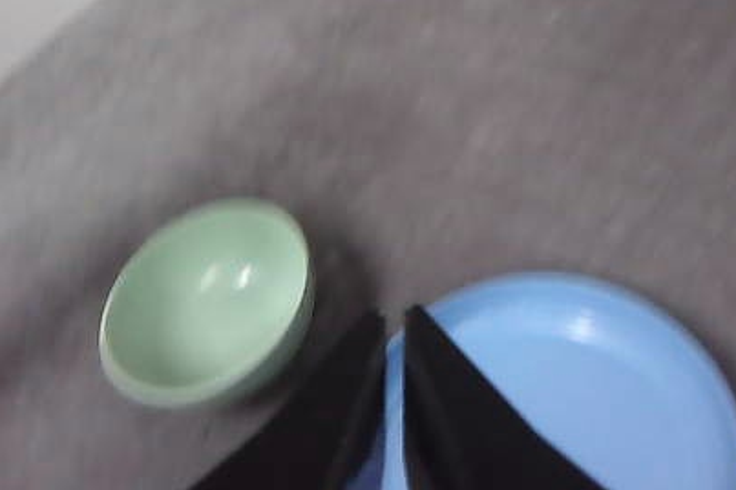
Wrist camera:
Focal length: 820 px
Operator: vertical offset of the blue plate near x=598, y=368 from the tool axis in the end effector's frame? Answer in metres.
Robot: 0.207 m down
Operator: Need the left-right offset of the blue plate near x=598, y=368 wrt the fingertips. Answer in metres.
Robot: 0.112 m to the right
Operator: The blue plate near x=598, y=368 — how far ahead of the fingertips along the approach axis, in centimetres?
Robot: 26.9 cm
